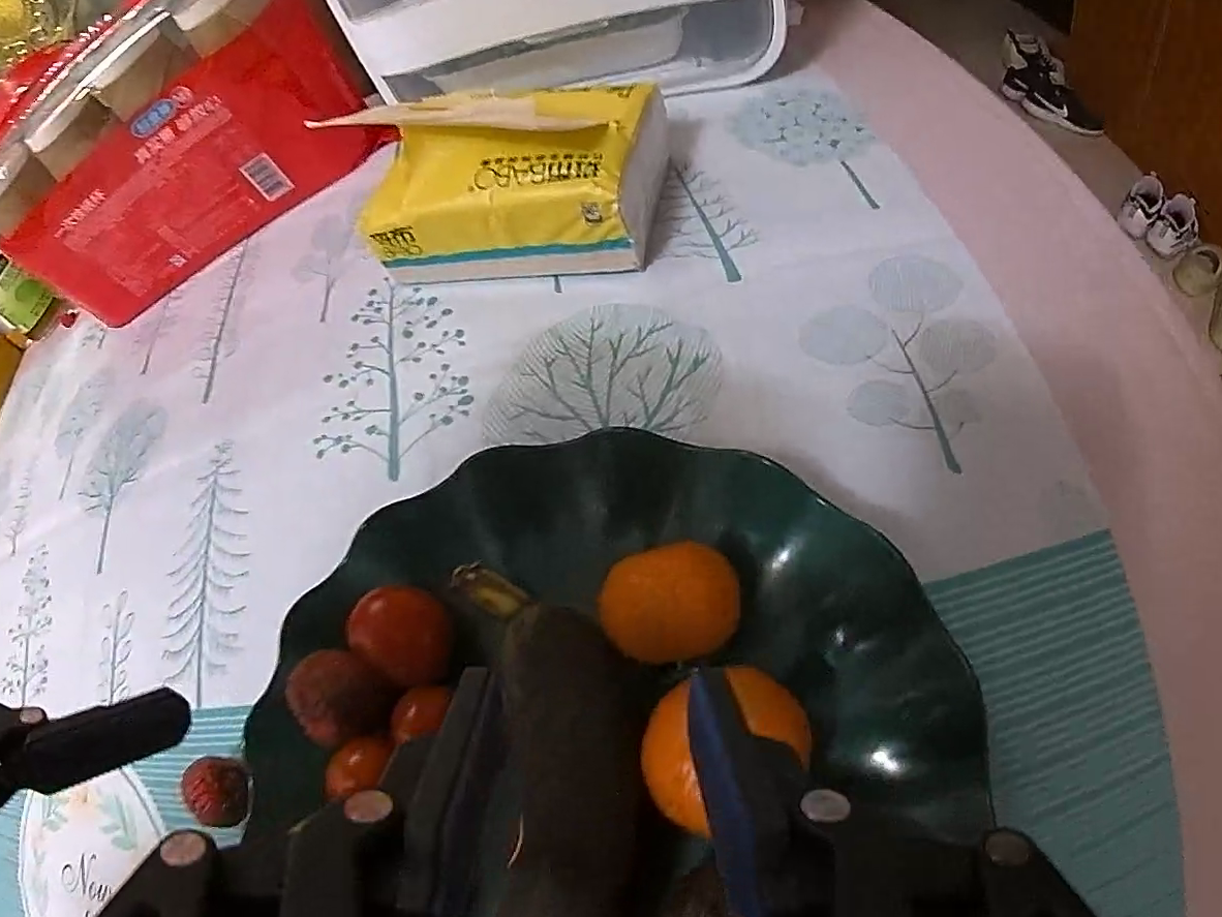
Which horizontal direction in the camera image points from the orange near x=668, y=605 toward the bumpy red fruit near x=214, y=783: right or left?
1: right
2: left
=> 2
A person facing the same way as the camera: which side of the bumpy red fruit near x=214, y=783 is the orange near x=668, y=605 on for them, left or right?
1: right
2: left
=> 1
